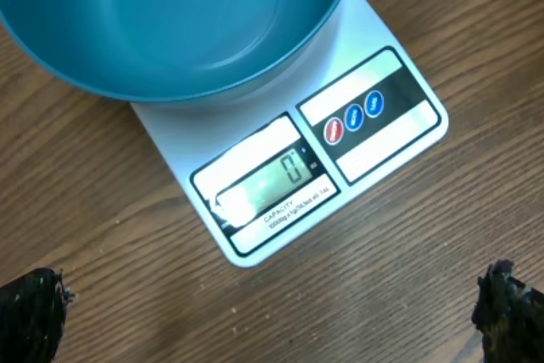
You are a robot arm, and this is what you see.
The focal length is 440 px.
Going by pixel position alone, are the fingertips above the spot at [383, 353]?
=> Yes.
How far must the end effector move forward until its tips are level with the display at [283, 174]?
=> Estimated 0.144 meters.
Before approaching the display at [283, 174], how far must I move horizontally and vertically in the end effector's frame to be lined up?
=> You'd move 0.004 meters to the right and 0.055 meters down.
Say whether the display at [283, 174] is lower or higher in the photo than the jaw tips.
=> The display at [283, 174] is higher in the photo.
